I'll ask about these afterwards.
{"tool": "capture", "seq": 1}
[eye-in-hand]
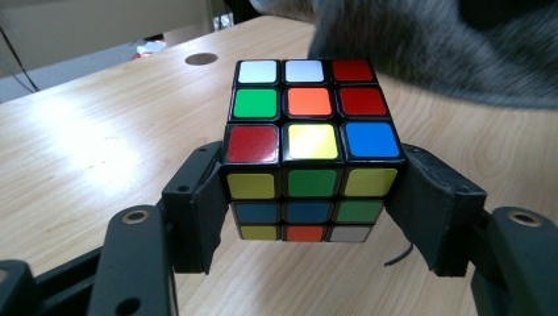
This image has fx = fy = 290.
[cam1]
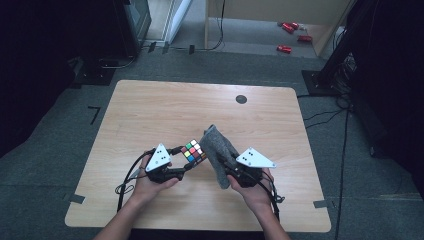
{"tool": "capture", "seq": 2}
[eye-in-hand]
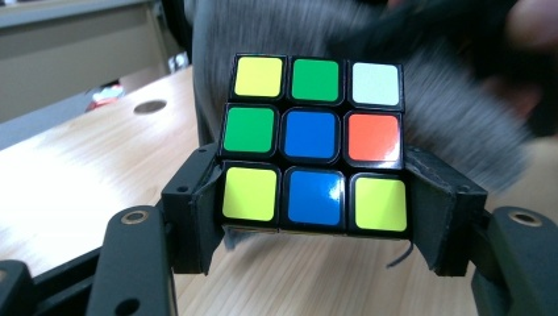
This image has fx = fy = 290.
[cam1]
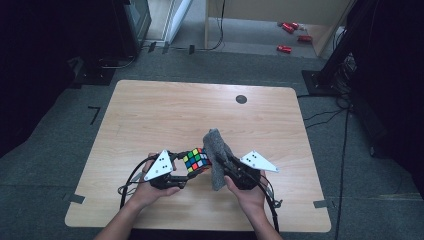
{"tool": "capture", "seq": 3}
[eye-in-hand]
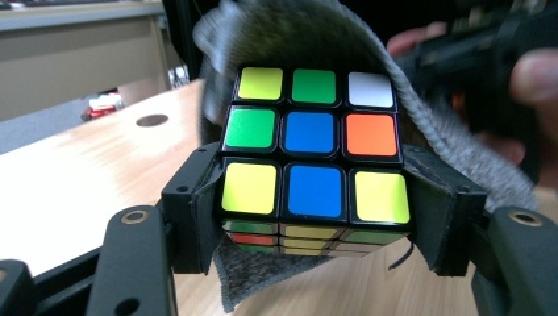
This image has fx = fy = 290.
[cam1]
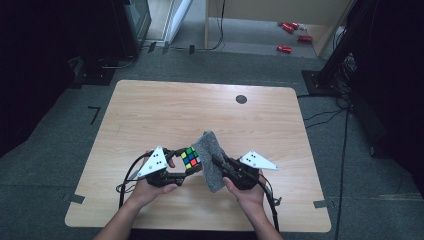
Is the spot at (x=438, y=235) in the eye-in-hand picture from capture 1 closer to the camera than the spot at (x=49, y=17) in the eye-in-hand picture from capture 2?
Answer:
yes
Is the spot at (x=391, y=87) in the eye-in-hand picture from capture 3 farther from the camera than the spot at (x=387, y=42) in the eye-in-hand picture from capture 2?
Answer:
no
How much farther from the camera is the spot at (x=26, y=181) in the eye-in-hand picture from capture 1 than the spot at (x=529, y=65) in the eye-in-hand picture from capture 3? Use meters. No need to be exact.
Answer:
0.12
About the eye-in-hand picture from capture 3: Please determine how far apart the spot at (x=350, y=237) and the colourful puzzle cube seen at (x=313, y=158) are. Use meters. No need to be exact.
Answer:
0.03
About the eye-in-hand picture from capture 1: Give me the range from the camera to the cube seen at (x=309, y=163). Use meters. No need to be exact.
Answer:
0.08
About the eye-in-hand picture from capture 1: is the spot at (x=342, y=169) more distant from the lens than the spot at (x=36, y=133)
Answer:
no
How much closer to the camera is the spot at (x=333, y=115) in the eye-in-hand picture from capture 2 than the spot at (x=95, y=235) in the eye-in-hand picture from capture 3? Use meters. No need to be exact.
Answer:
0.16
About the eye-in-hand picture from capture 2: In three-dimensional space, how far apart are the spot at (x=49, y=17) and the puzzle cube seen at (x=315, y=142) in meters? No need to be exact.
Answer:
1.67
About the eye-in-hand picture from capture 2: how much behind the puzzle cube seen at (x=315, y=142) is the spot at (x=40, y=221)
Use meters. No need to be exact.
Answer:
0.16
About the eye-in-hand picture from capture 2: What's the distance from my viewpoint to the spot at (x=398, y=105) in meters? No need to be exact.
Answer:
0.09
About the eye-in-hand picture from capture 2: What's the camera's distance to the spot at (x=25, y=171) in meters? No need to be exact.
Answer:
0.32
